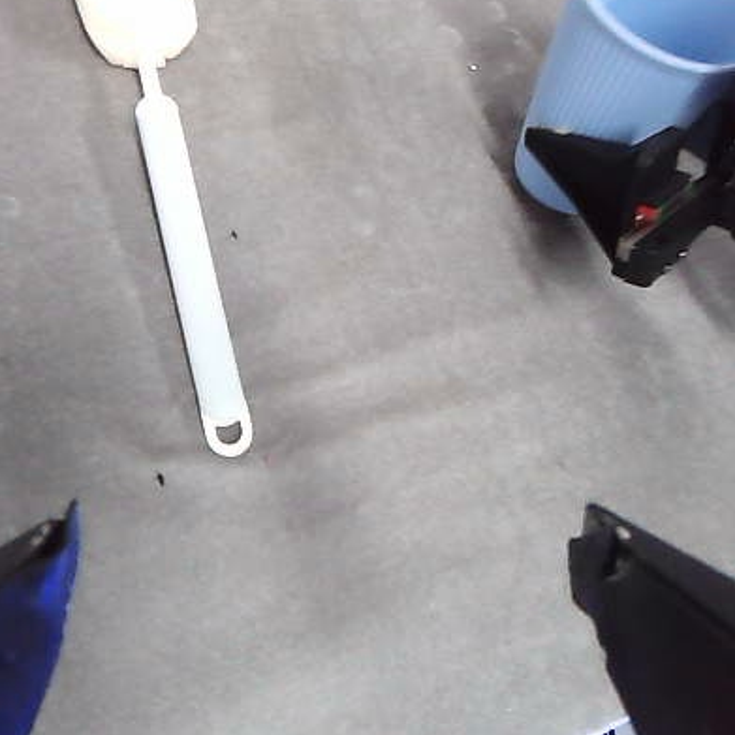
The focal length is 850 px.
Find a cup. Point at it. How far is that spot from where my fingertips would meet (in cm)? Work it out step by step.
Where the fingertips would meet: at (329, 536), depth ≈ 13.3 cm
Cup: at (638, 53), depth ≈ 34.1 cm
Ahead = object depth − fingertip depth = 34.1 − 13.3 = 20.8 cm
Right of the fingertips ≈ 12.2 cm
Down from the fingertips ≈ -15.0 cm
Straight-line distance = √(ahead² + right² + down²) = √(20.8² + 12.2² + (-15.0)²) = 28.4 cm
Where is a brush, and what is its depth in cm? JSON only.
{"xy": [185, 249], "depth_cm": 36.4}
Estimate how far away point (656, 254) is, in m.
0.36
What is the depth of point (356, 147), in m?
0.44
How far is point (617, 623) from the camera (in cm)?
11.8
